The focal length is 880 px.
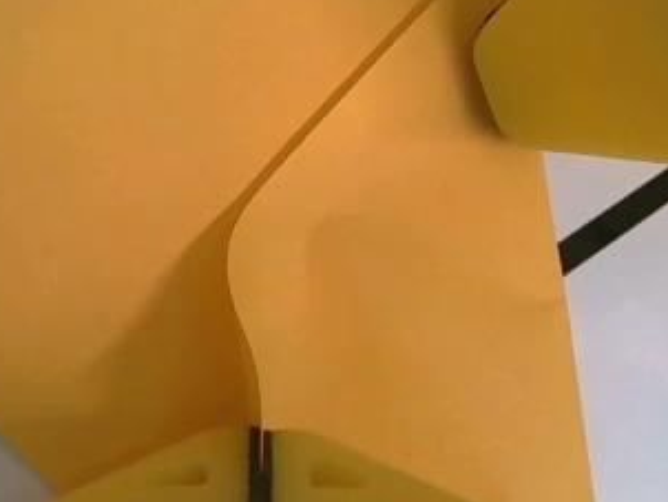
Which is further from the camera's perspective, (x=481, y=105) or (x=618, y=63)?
(x=481, y=105)

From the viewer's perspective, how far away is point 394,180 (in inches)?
4.34

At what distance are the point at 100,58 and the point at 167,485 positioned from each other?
0.162ft

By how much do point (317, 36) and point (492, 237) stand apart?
3.4 cm

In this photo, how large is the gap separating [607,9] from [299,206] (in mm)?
40

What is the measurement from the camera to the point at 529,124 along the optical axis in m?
0.11

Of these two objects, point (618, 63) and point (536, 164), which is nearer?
point (618, 63)

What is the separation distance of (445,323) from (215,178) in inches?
1.30

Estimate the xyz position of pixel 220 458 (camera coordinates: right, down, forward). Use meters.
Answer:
(-0.011, 0.020, 0.085)

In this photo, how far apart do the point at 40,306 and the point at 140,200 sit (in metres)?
0.02

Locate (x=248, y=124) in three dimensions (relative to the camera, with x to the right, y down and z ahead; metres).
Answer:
(-0.010, -0.015, 0.105)

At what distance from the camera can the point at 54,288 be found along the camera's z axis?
9.5 centimetres

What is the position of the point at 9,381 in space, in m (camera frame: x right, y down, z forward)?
(-0.035, 0.014, 0.092)

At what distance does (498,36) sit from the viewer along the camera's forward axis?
4.20 inches

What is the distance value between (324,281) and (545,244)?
31 millimetres

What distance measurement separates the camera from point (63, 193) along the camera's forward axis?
96mm

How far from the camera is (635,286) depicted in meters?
0.12

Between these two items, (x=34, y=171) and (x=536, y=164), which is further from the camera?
(x=536, y=164)

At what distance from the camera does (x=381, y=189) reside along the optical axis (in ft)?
0.36

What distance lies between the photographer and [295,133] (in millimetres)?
107

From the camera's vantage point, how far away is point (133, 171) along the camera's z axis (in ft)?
0.33
